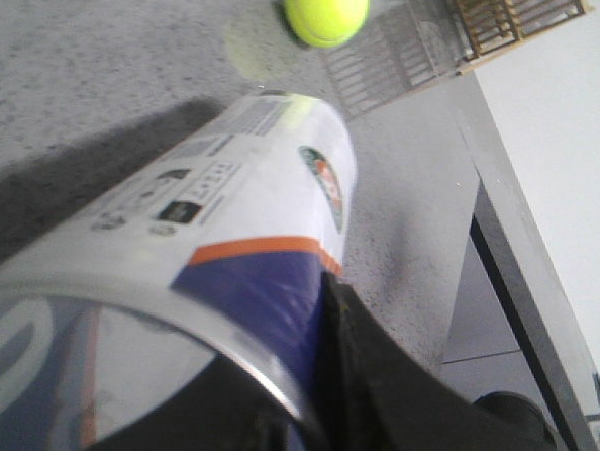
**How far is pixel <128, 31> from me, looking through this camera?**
Approx. 223 mm

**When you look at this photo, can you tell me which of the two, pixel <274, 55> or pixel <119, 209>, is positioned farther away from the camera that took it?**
Pixel <274, 55>

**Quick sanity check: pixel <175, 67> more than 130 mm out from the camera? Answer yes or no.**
Yes

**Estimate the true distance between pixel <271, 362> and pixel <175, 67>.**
Approx. 198 mm

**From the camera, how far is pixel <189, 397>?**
Approx. 73 mm

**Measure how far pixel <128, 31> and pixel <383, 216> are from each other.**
Approx. 262 mm

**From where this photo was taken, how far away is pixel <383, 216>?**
Approx. 424 mm

